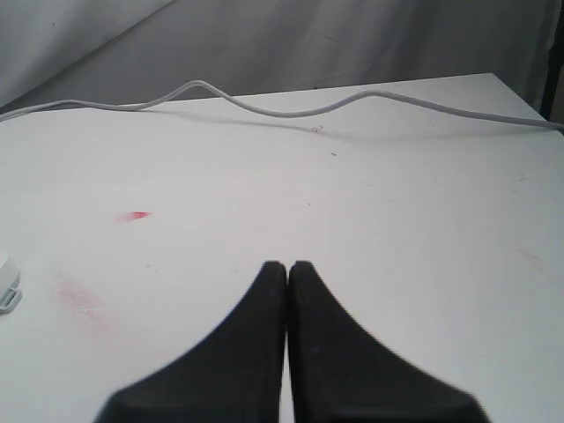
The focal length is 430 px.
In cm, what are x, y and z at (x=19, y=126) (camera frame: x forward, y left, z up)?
(63.7, 37.9, 9.8)

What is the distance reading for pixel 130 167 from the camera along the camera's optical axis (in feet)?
1.70

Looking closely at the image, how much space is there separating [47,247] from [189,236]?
0.14m

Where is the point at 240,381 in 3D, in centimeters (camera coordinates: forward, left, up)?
(6.0, 0.6, -2.6)

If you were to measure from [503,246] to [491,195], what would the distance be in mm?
72

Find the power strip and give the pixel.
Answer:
(8, 284)

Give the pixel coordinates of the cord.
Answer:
(290, 115)

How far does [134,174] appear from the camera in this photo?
507 mm

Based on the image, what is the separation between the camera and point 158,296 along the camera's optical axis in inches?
13.84

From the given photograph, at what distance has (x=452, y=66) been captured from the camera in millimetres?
928

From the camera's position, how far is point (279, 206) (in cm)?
43.6

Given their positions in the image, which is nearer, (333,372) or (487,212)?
(333,372)

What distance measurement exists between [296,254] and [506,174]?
24.0 cm

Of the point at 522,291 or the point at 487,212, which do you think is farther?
the point at 487,212

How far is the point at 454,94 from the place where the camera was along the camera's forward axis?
0.61 m

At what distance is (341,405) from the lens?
53mm

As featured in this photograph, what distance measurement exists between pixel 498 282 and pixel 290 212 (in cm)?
18.8

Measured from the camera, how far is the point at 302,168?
48.9 cm

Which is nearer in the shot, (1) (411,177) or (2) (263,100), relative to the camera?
(1) (411,177)
